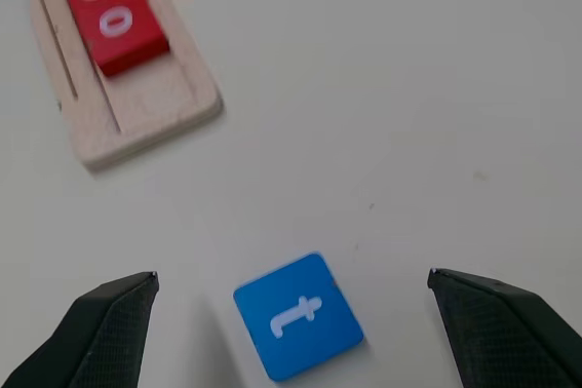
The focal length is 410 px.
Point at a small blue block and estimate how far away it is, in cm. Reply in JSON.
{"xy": [297, 315], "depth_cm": 12.2}
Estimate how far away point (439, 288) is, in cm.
10.1
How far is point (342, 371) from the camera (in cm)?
12.2
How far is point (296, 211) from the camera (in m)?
0.15
